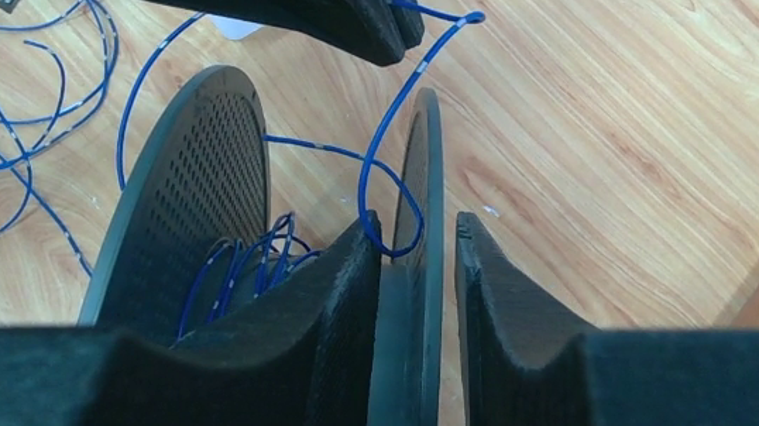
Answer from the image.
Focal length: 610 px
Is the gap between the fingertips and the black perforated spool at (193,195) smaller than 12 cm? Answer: yes
